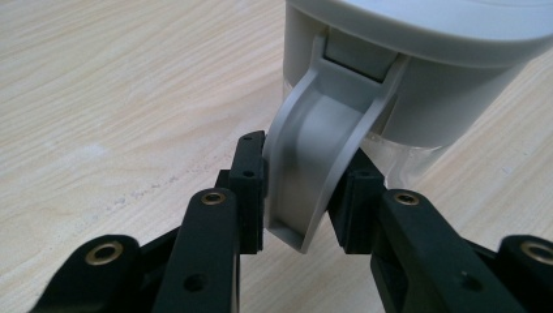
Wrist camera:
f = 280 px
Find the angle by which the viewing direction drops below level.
59°.
